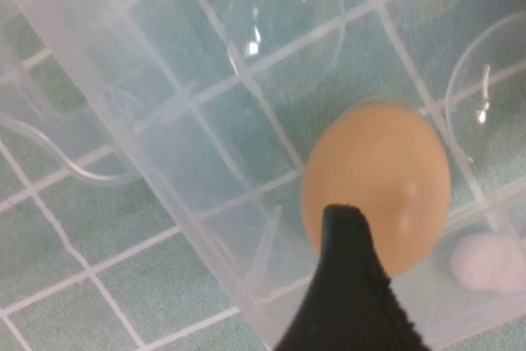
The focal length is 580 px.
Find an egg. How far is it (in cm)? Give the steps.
Location: (378, 161)
Opposite edges: (309, 160), (448, 210)
Apparent span = √((448 − 309)² + (210 − 160)²) = 148 px
Actual span ≈ 4.1 cm
Depth = focal length × actual span ÷ apparent span = 580 × 4.1 ÷ 148 = 16.1 cm
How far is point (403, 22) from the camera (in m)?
0.179
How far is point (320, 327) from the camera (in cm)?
6.9
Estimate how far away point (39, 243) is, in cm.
22.4
